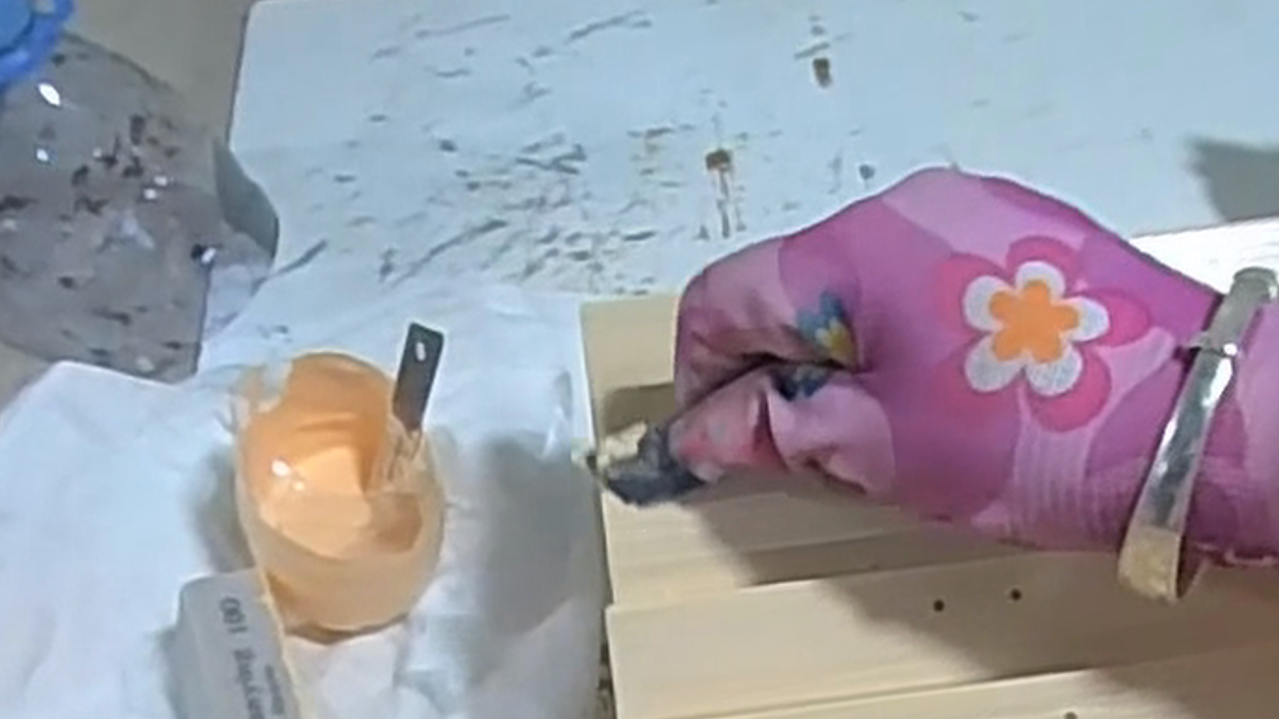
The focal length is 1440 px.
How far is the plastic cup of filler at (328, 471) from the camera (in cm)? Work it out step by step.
Edge pixels: (339, 353), (339, 634)
Actual size ≈ 8.3 cm
Size in pixels = 634 - 353 = 281 px
Distance = focal length × actual size / size in pixels = 1440 × 8.3 / 281 = 42.5 cm
